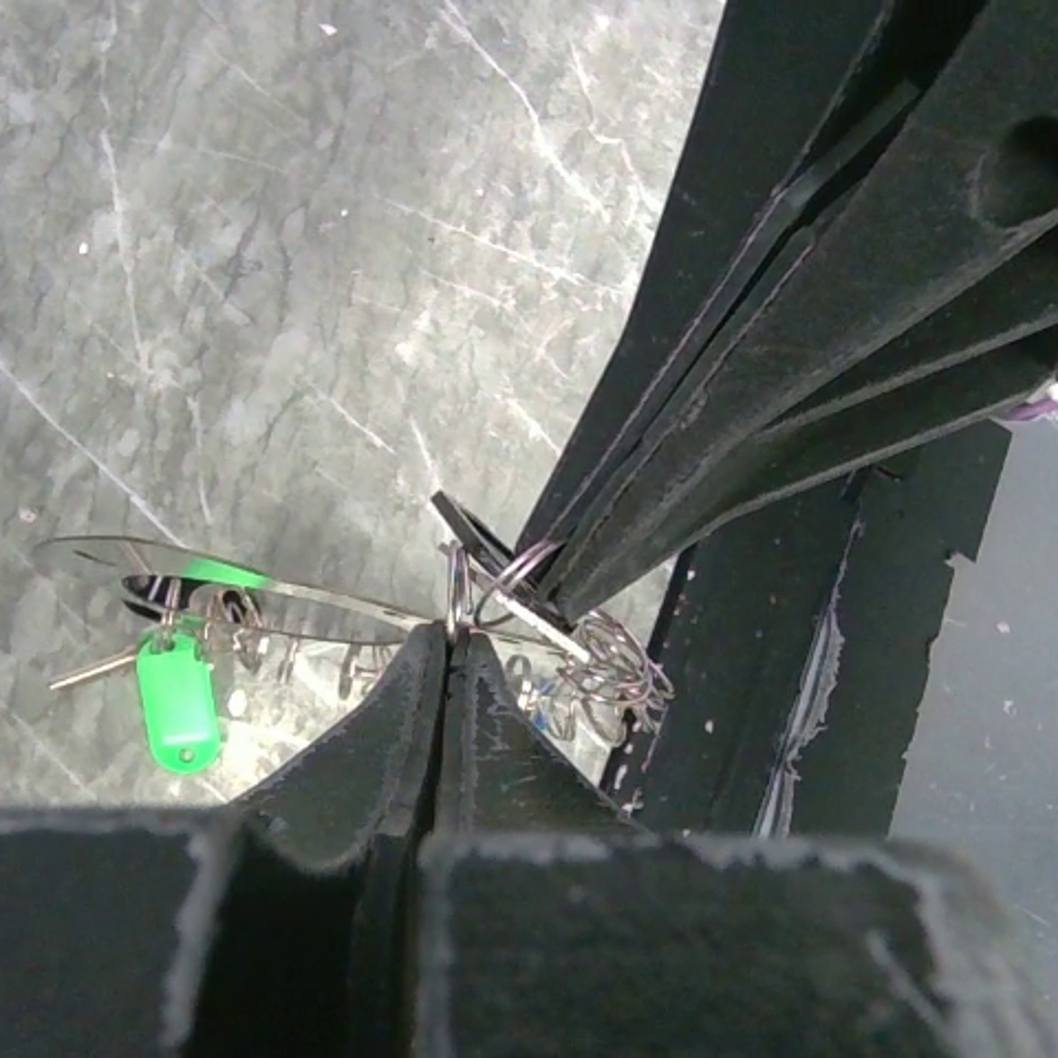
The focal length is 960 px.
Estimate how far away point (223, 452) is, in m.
0.34
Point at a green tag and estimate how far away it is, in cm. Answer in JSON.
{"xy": [170, 671], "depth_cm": 31.0}
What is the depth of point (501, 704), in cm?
10.9
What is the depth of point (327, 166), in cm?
37.1
